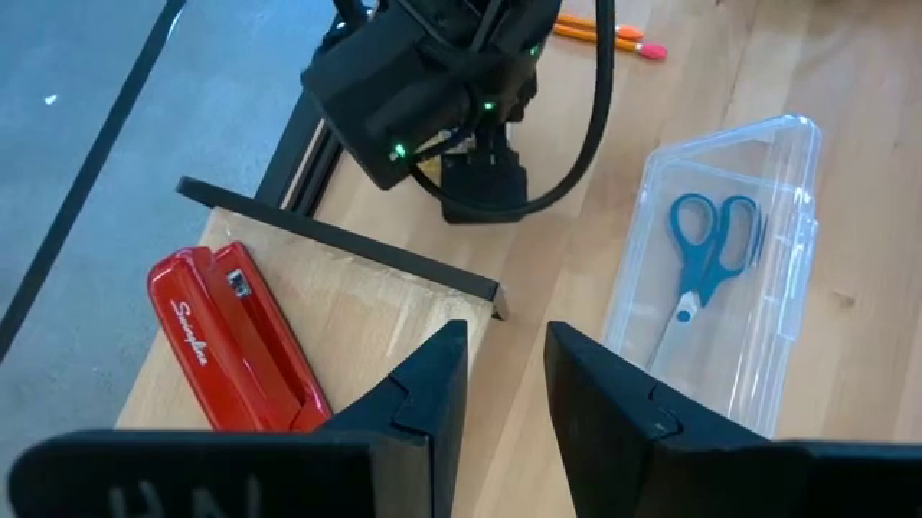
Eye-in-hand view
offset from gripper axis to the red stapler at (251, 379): Left by 11.5 cm / down by 7.5 cm.
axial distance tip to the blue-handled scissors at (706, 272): 27.7 cm.
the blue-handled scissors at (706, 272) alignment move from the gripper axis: Right by 19.7 cm / down by 8.8 cm.
